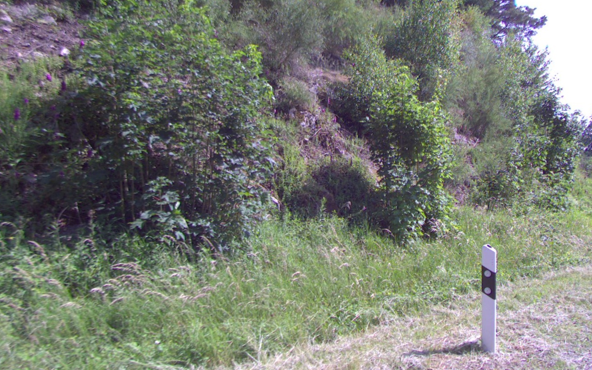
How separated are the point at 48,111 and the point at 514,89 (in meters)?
17.0

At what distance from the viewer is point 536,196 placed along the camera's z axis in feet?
42.7

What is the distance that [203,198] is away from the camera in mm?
6373

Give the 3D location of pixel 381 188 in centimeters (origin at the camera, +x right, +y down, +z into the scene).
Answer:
(189, 7, 961)

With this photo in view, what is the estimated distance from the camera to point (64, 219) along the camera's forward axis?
18.8ft

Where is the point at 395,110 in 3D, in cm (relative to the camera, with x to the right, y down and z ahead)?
(203, -145, 895)

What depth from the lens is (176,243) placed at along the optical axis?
5.69m

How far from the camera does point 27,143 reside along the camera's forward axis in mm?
6239

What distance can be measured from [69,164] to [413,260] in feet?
17.0

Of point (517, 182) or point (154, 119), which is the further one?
point (517, 182)

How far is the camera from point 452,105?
47.8 feet

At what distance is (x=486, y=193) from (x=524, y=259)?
363 cm

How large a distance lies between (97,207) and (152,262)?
1221 millimetres

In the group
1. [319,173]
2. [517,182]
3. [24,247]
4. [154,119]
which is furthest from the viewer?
[517,182]

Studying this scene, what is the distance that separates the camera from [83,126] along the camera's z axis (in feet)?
22.7

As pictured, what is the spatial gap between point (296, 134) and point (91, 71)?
568 cm

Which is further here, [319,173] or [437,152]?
[319,173]

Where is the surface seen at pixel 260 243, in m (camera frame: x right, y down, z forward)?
(-0.51, 0.83, 6.47)

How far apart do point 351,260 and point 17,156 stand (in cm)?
491

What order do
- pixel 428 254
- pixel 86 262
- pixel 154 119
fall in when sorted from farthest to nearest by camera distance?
pixel 428 254
pixel 154 119
pixel 86 262

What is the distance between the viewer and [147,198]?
547 centimetres

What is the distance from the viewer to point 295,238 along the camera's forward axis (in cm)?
706

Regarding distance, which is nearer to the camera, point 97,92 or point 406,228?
point 97,92
